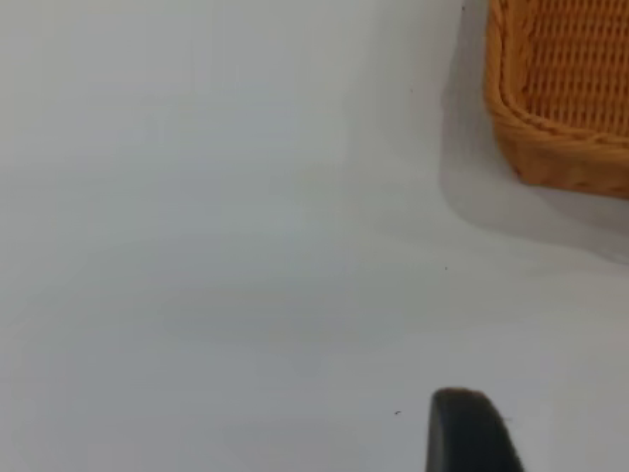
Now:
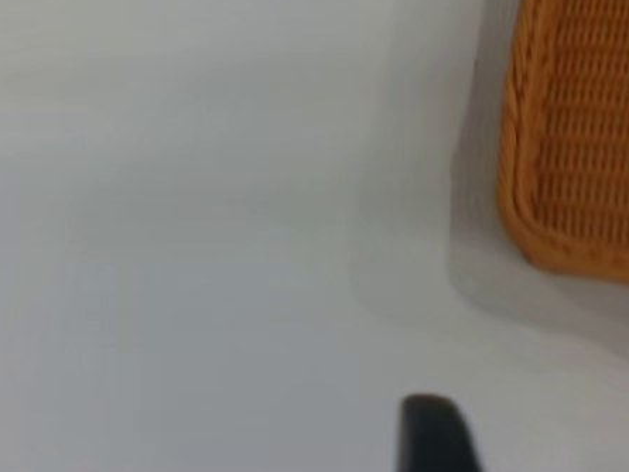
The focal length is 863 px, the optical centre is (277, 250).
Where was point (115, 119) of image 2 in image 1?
[114, 65]
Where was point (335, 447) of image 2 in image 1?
[335, 355]
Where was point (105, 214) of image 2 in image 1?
[104, 149]
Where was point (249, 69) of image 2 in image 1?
[243, 19]
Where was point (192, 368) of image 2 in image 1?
[192, 286]
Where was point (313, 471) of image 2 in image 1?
[313, 378]
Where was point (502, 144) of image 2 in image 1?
[488, 47]
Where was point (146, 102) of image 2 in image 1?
[144, 49]
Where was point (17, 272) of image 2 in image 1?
[19, 202]
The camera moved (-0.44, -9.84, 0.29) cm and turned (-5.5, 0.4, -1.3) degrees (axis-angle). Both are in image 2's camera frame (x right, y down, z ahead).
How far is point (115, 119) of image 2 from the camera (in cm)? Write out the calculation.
In image 1: (114, 65)
Lens distortion: small
Corrected for the turn = (114, 65) rotated by (5.5, -0.4, 1.3) degrees = (109, -28)
Disparity in y = -28 - 119 = -147 px
Pixels from centre = -28 - 250 = -278 px
Depth = (focal length * move down - pixels from centre * move ahead) / disparity = (863 * (-9.84) - (-278) * 0.29) / (-147) = (-8491.92 - (-80.62)) / (-147) = -8411.3 / (-147) = 57.2 cm
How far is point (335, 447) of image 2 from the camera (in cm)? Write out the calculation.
In image 1: (335, 355)
Lens distortion: small
Corrected for the turn = (335, 355) rotated by (5.5, -0.4, 1.3) degrees = (327, 273)
Disparity in y = 273 - 447 = -174 px
Pixels from centre = 273 - 250 = 23 px
Depth = (focal length * move down - pixels from centre * move ahead) / disparity = (863 * (-9.84) - 23 * 0.29) / (-174) = (-8491.92 - 6.67) / (-174) = -8498.59 / (-174) = 48.8 cm
